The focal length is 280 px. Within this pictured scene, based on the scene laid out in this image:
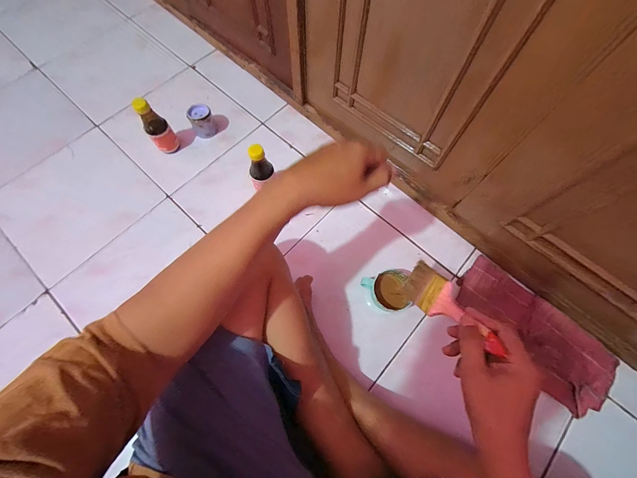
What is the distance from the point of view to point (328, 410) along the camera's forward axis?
1.342ft

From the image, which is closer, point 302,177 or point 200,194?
point 302,177

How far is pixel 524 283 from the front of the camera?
60.9 cm

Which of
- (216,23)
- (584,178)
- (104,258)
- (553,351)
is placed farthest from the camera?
(216,23)

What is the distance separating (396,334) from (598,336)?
0.40 m

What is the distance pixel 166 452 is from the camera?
1.150ft

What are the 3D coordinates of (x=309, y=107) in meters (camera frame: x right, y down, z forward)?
(-0.022, -0.342, 0.730)

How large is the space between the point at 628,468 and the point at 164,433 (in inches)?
30.54

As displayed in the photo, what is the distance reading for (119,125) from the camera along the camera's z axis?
0.78 meters

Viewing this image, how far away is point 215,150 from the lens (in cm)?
71.8

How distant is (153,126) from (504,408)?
0.80m

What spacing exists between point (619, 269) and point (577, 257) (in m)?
0.06

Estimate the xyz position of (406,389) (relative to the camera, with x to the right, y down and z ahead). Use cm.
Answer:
(16.3, 28.1, 52.0)

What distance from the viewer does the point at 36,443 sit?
17.8 centimetres

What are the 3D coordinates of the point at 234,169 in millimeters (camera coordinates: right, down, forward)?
(-210, -174, 701)

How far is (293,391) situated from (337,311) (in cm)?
22.2

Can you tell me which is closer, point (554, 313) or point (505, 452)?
point (505, 452)

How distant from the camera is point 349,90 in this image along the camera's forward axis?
1.943 ft

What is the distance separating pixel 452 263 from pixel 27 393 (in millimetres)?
656

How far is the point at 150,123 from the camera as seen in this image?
0.63 meters

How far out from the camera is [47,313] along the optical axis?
0.62 m

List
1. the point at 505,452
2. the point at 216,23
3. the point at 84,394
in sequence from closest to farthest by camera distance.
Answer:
the point at 84,394 < the point at 505,452 < the point at 216,23

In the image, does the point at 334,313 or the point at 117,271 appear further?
the point at 117,271
